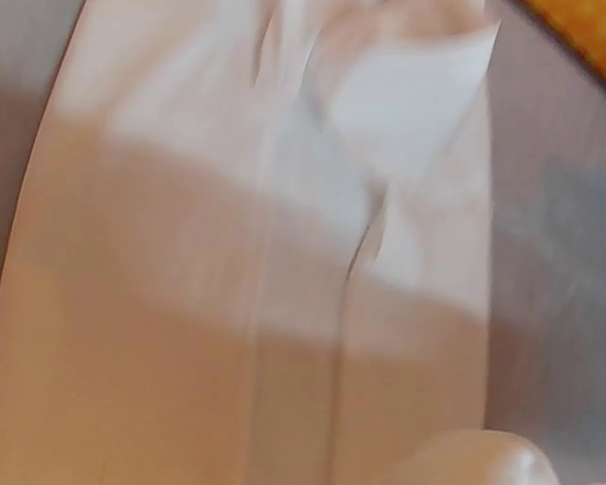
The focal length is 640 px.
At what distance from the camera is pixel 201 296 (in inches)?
11.53

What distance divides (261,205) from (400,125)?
0.12m

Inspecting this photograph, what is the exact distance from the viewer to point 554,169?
51.5cm

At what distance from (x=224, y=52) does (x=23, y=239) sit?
0.492ft

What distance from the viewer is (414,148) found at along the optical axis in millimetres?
406

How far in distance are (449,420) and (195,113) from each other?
9.09 inches

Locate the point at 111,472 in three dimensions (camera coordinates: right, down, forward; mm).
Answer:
(-83, 95, 247)

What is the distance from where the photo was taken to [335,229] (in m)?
0.35

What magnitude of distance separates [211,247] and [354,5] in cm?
20.5

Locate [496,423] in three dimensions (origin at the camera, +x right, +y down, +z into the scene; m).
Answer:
(0.129, 0.121, 0.401)

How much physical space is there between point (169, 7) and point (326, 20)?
11.0cm

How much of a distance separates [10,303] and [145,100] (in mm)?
117

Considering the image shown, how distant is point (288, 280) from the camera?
12.80 inches

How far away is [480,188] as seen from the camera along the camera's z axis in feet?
1.45

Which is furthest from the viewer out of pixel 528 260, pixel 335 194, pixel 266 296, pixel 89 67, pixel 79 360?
pixel 528 260

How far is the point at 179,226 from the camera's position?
0.964ft

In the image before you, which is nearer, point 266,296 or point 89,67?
point 89,67

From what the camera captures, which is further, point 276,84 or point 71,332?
point 276,84

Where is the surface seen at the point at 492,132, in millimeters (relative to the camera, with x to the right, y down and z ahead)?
(144, -86, 468)

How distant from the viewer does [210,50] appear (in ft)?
1.07

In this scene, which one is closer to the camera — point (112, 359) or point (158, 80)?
point (112, 359)

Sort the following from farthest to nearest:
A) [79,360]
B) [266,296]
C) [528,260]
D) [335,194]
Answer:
[528,260] → [335,194] → [266,296] → [79,360]

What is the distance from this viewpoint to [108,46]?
0.29 metres
